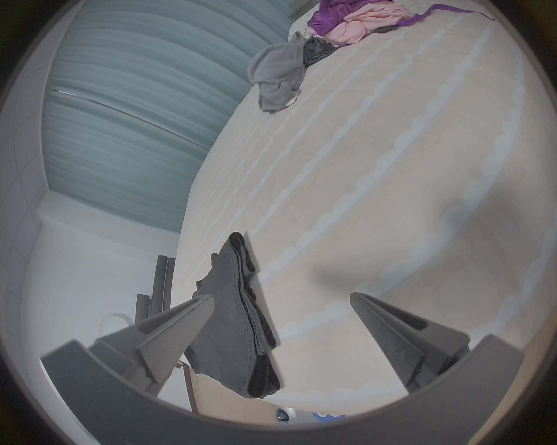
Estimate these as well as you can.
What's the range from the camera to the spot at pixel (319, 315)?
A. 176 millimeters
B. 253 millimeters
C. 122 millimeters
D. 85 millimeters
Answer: C. 122 millimeters
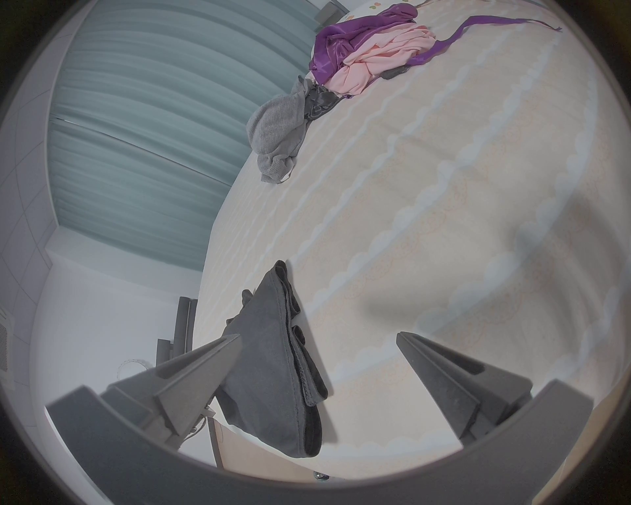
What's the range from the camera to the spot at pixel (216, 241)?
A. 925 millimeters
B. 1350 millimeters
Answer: A. 925 millimeters
